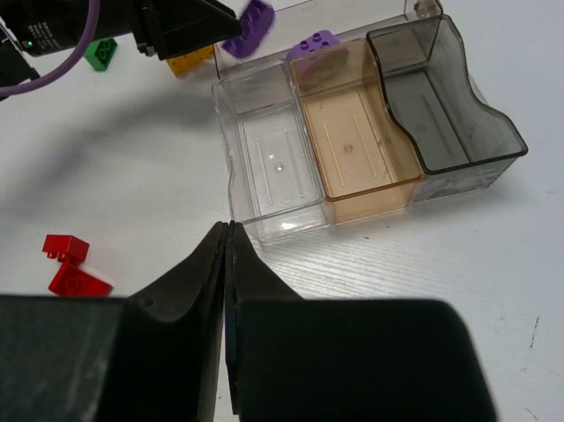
If each object's y is its pixel distance from the top edge of the image, which is nearer zero, the red lego at (67, 248) or the green lego at (100, 53)?

the green lego

Rejecting the object shown lower in the frame, which of the green lego at (100, 53) or the red lego at (67, 248) would be chosen?

the green lego

